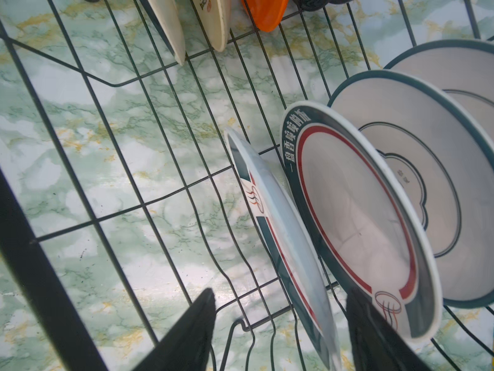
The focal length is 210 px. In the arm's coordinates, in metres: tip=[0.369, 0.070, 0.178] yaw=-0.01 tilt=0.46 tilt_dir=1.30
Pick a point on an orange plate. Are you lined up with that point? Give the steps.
Orange plate: at (264, 14)
Going straight down, the gripper lands at: (259, 222)
Gap right in the picture: about 0.000 m
Gap up in the picture: about 0.200 m
Picture right, in the arm's axes = (cos(yaw), sin(yaw)) = (cos(-0.01), sin(-0.01)) = (1.000, -0.010)
Picture up, in the arm's axes = (-sin(yaw), cos(yaw)) = (0.010, 1.000)
Move = gap right * picture right + gap up * picture up = 0.000 * (1.000, -0.010) + 0.200 * (0.010, 1.000) = (0.002, 0.200) m
Target = tip + move = (0.369, 0.070) + (0.002, 0.200) = (0.371, 0.270) m
Length of the move = sqrt(0.002^2 + 0.200^2) = 0.200 m
Lined up (within 0.02 m)? 0.200 >= 0.02, so no
